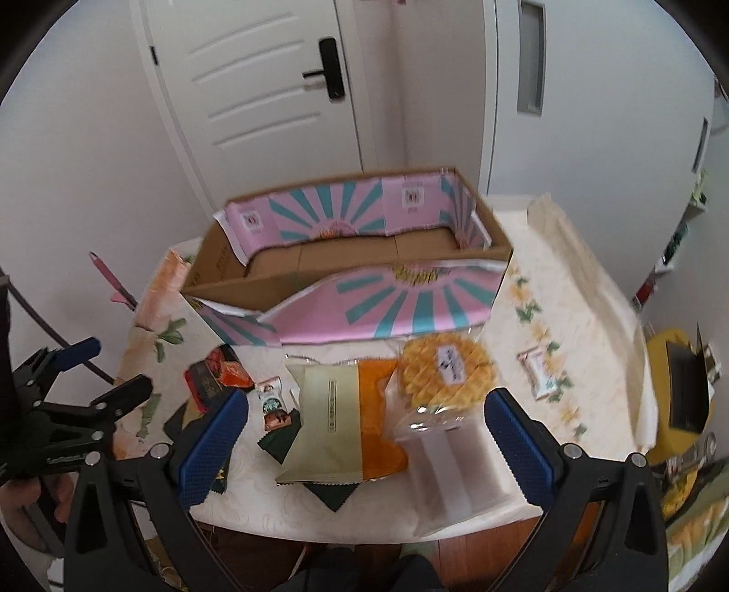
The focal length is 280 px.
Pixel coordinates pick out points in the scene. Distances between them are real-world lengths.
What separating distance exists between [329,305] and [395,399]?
10.6 cm

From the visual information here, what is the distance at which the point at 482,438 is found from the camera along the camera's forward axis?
190mm

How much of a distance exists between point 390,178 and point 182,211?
3.756 feet

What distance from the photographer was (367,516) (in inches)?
7.33

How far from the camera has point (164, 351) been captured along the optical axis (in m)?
0.32

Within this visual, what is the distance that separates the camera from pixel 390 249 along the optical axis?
0.37 m

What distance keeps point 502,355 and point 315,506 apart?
23.0 cm

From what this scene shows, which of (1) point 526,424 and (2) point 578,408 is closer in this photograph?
(1) point 526,424

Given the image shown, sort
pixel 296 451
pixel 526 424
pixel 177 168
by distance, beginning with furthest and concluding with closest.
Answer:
pixel 177 168 > pixel 296 451 > pixel 526 424

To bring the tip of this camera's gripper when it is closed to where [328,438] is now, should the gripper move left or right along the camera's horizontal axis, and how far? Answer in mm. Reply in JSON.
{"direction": "left", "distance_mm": 27}

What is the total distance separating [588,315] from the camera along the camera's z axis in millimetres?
269

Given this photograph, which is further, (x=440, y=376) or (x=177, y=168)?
(x=177, y=168)

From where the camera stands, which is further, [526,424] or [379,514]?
[379,514]

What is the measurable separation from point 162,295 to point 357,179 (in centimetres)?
36.0

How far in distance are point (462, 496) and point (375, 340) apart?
0.18 m

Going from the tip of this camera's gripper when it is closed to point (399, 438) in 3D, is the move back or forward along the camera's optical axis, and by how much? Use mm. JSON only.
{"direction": "forward", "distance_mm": 68}

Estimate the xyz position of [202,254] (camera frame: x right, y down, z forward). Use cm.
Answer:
(-18.5, -6.4, 27.5)

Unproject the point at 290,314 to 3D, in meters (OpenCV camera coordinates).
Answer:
(-0.068, 0.004, 0.251)

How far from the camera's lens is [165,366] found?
0.30 metres

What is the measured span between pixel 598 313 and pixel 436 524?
0.994 feet

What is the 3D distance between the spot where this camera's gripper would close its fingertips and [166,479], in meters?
0.10

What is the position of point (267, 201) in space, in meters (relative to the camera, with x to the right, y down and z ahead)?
(-0.130, -0.146, 0.334)

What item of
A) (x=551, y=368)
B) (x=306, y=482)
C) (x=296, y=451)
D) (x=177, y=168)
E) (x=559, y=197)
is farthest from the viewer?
(x=177, y=168)

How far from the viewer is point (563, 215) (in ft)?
1.01

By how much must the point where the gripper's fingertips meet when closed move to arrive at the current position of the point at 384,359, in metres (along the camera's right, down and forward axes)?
(0.017, 0.009, 0.130)

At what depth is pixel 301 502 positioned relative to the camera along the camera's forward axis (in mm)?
198

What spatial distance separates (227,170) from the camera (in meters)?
1.05
